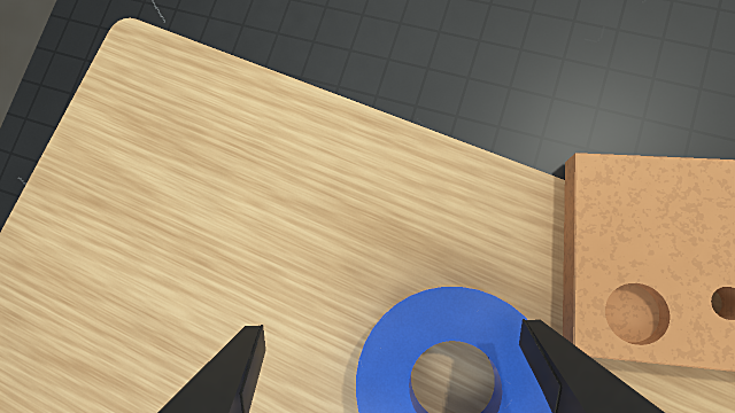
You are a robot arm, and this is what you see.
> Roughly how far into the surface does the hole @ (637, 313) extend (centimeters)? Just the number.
0.8
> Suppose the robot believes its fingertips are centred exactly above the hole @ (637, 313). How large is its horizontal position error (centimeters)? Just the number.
8.3
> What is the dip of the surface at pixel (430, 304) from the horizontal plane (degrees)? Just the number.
0
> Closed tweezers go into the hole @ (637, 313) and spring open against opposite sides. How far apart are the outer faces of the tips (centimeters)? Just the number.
2.1
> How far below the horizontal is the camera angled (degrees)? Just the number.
77
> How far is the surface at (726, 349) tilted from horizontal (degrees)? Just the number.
0
